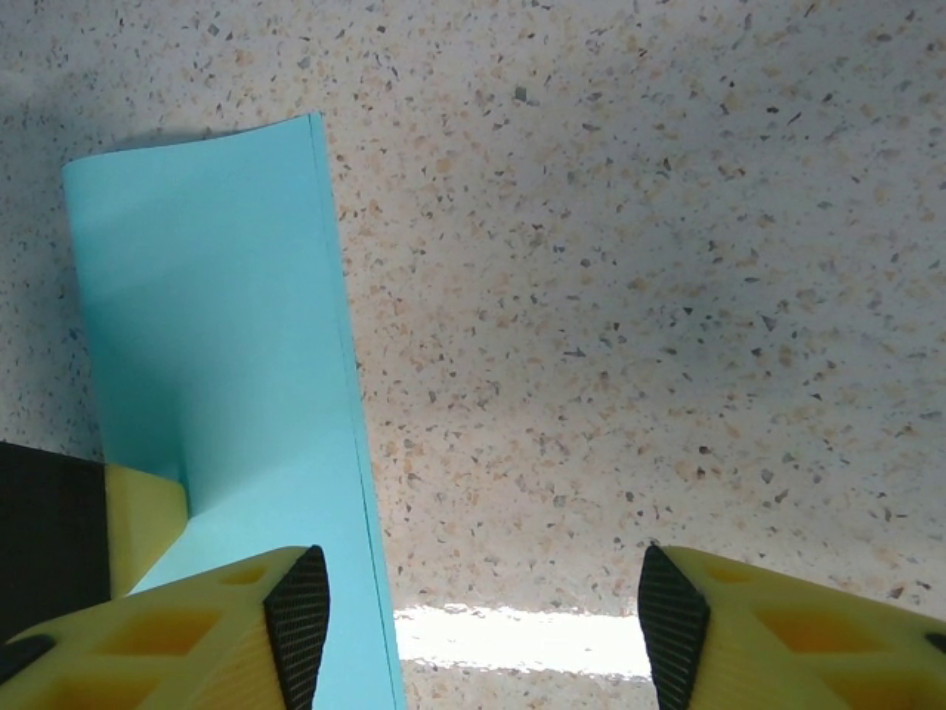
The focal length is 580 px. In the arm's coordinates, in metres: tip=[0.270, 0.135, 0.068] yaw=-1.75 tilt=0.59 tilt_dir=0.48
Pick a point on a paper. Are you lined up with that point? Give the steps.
Paper: pixel (223, 327)
Going straight down, the gripper lands at: (571, 494)
Gap right in the image ≈ -0.115 m
Gap up in the image ≈ 0.046 m
Image right, in the arm's axes = (cos(yaw), sin(yaw)) = (cos(-1.75), sin(-1.75)) = (-0.178, -0.984)
Image up, in the arm's axes = (-sin(yaw), cos(yaw)) = (0.984, -0.178)
Move = gap right × image right + gap up × image up = -0.115 × (-0.178, -0.984) + 0.046 × (0.984, -0.178) = (0.066, 0.105) m
New position = tip + move = (0.270, 0.135) + (0.066, 0.105) = (0.336, 0.240) m
Length of the move = √(0.066² + 0.105²) = 0.124 m
Lined up (within 0.02 m)? 0.124 ≥ 0.02, so no
